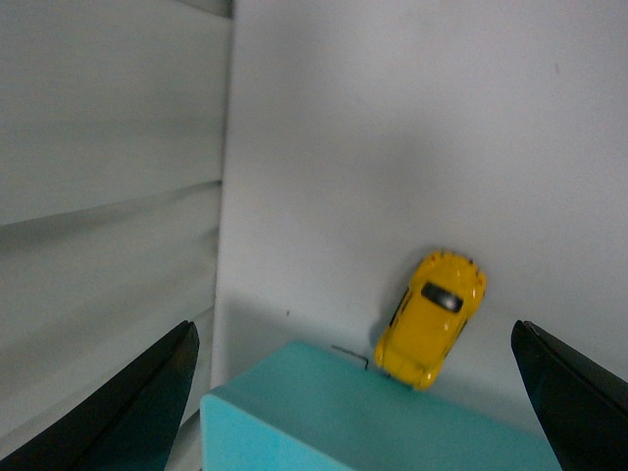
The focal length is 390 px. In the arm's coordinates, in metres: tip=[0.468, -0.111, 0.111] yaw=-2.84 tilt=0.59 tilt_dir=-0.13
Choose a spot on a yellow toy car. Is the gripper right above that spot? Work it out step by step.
Yellow toy car: at (444, 296)
Where the gripper would land: (474, 208)
Error right in the image ≈ -0.006 m
Error up in the image ≈ -0.052 m
Image right, in the arm's axes = (cos(yaw), sin(yaw)) = (cos(-2.84), sin(-2.84)) = (-0.955, -0.297)
Image up, in the arm's axes = (-sin(yaw), cos(yaw)) = (0.297, -0.955)
Move = error right × image right + error up × image up = -0.006 × (-0.955, -0.297) + (-0.052) × (0.297, -0.955) = (-0.010, 0.051) m
Target = tip + move = (0.468, -0.111) + (-0.010, 0.051) = (0.458, -0.060) m
Length of the move = √((-0.010)² + 0.051²) = 0.052 m
Lined up (within 0.02 m)? 0.052 ≥ 0.02, so no
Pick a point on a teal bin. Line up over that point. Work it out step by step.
Teal bin: at (304, 411)
Where the gripper would land: (474, 208)
Error right in the image ≈ -0.075 m
Error up in the image ≈ -0.135 m
Image right, in the arm's axes = (cos(yaw), sin(yaw)) = (cos(-2.84), sin(-2.84)) = (-0.955, -0.297)
Image up, in the arm's axes = (-sin(yaw), cos(yaw)) = (0.297, -0.955)
Move = error right × image right + error up × image up = -0.075 × (-0.955, -0.297) + (-0.135) × (0.297, -0.955) = (0.032, 0.151) m
Target = tip + move = (0.468, -0.111) + (0.032, 0.151) = (0.500, 0.040) m
Length of the move = √(0.032² + 0.151²) = 0.154 m
Lined up to begin with (within 0.02 m)? 0.154 ≥ 0.02, so no
